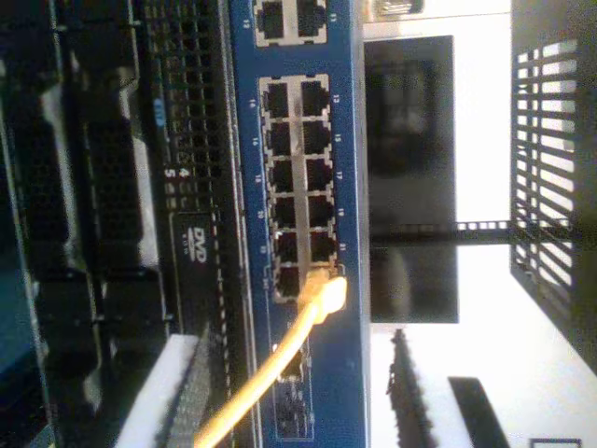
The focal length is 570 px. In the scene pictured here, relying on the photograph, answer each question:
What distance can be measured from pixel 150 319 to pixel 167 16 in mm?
111

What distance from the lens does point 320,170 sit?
0.696 ft

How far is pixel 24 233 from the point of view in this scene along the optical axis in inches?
8.46

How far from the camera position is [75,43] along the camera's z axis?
20.0 centimetres

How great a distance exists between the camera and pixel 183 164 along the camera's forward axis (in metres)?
0.205

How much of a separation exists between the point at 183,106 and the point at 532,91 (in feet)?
1.376

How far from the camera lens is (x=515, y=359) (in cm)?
255.5

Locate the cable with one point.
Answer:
[280, 359]

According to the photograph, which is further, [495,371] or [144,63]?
[495,371]

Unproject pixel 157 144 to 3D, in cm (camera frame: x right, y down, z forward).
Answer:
(-5.3, -2.8, 20.4)

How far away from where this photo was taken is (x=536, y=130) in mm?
516

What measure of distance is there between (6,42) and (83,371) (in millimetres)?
125

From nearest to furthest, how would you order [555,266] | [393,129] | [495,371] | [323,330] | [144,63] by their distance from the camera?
[144,63], [323,330], [555,266], [393,129], [495,371]

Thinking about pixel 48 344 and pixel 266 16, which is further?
pixel 48 344

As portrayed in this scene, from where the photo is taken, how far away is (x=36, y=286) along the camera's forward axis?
0.220 metres

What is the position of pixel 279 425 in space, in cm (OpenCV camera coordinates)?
(-1.1, 8.4, 23.6)

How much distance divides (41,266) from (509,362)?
2.633 metres

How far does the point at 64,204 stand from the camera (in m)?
0.211
